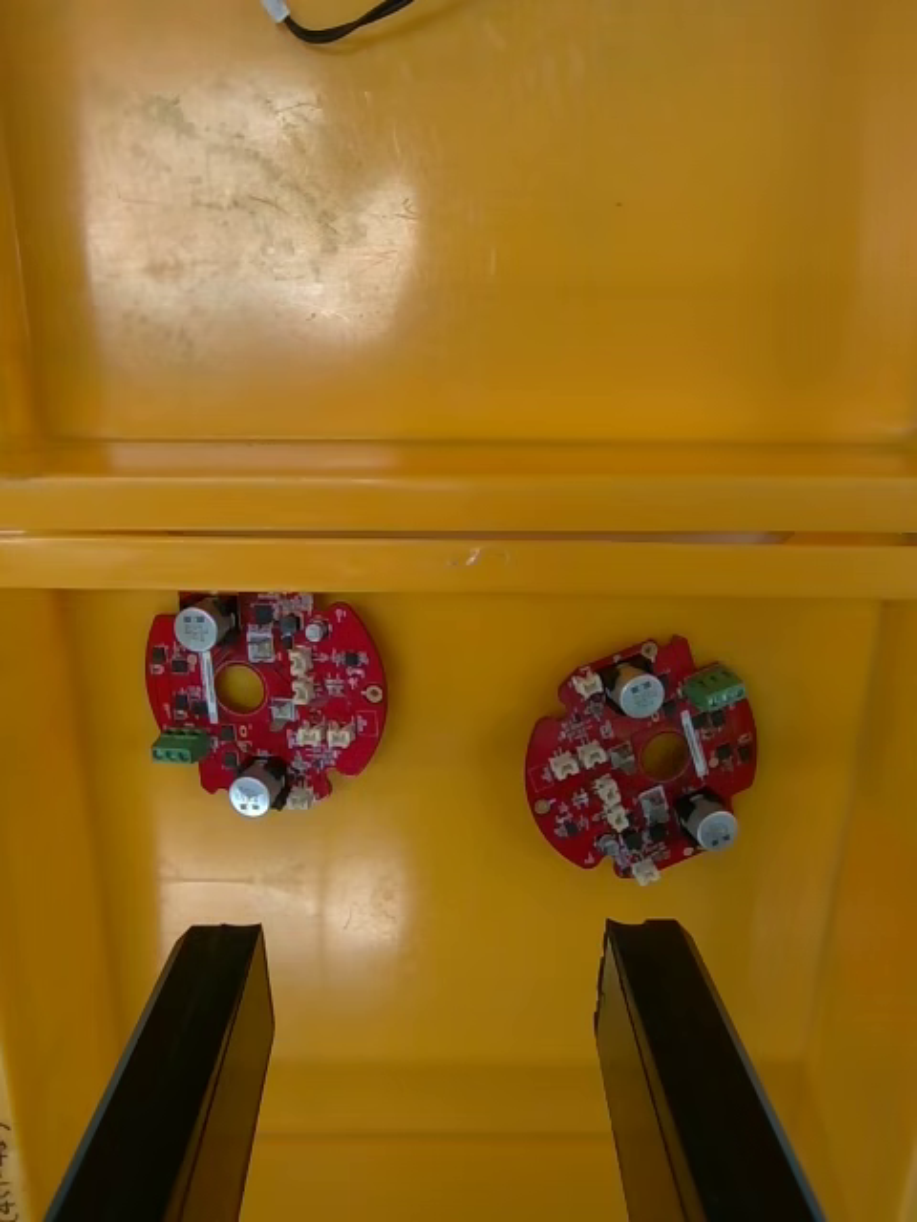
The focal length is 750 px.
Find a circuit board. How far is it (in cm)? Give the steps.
Location: (591, 783)
Opposite edges: (532, 806), (752, 720)
Size in pixels = sqrt((752 - 532)^2 + (806 - 720)^2) = 236 px
Actual size: about 9.0 cm
Depth = focal length * actual size / size in pixels = 750 * 9.0 / 236 = 28.6 cm
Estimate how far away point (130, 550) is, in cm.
20.2
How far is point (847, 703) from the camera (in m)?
0.283
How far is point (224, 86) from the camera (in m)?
0.228
